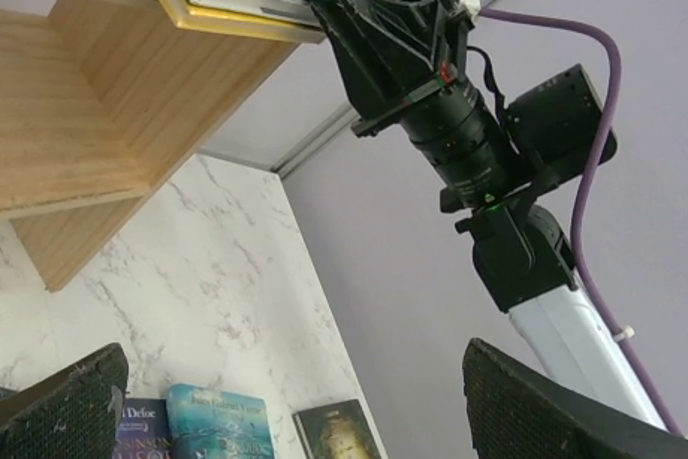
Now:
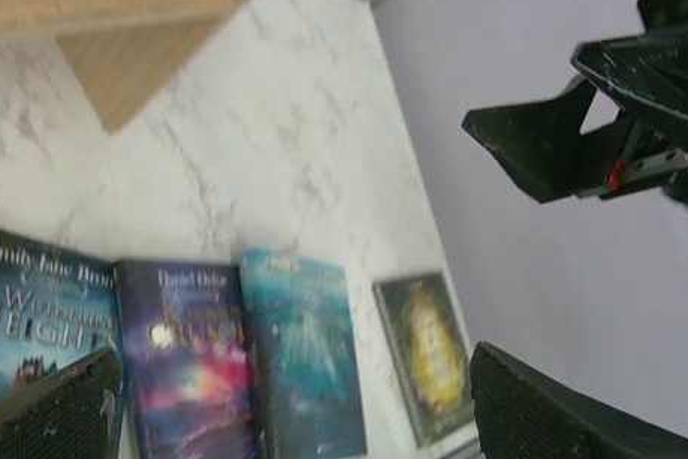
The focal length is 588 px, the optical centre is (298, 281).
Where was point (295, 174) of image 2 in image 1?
[217, 319]
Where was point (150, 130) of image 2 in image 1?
[87, 288]
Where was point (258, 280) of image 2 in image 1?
[182, 411]
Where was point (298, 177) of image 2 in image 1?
[220, 322]
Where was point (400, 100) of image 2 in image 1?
[311, 253]
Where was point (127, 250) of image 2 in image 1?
hidden
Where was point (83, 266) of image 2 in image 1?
hidden
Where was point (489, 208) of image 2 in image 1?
[395, 340]
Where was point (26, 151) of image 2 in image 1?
out of view
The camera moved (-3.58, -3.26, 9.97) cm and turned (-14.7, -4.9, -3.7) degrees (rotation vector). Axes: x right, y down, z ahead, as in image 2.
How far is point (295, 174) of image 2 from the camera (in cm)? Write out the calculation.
In image 1: (217, 319)
Lens distortion: small
Corrected for the turn = (217, 319) rotated by (14.7, 4.9, 3.7) degrees = (270, 163)
Shift in x = 270 - 295 = -25 px
Pixels from centre = 270 - 298 = -28 px
Depth = (focal length * move right - pixels from centre * move ahead) / shift = (588 * (-3.58) - (-28) * 9.97) / (-25) = (-2105.04 - (-279.16)) / (-25) = -1825.88 / (-25) = 73.0 cm
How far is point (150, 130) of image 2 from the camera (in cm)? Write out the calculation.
In image 1: (87, 288)
Lens distortion: small
Corrected for the turn = (87, 288) rotated by (14.7, 4.9, 3.7) degrees = (141, 124)
Shift in x = 141 - 150 = -9 px, too small to triangulate
Estimated depth: about 59.9 cm
